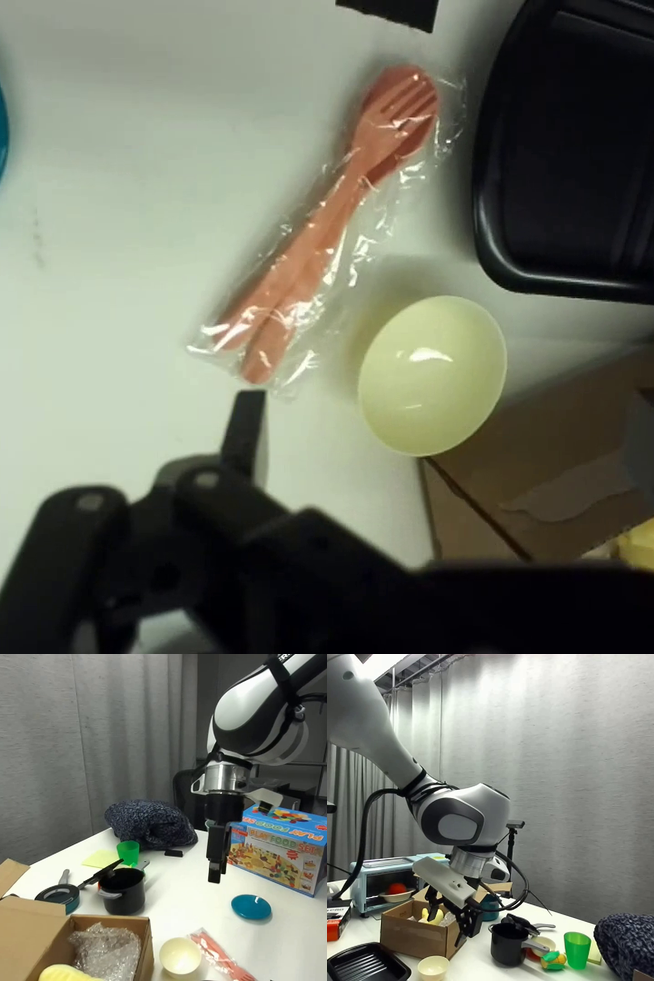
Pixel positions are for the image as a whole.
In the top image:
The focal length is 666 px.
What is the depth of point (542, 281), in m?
0.341
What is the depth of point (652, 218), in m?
0.389
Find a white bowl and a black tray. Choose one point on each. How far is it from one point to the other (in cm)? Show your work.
White bowl: pixel (432, 377), depth ≈ 36.9 cm
Black tray: pixel (641, 164), depth ≈ 37.4 cm
Offset across the image ≈ 16.8 cm
Depth offset = 37.4 - 36.9 = 0.5 cm
Total distance = √(offset across the image² + depth offset²) = √(16.8² + 0.5²) = 16.8 cm
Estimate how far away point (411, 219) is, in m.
0.337
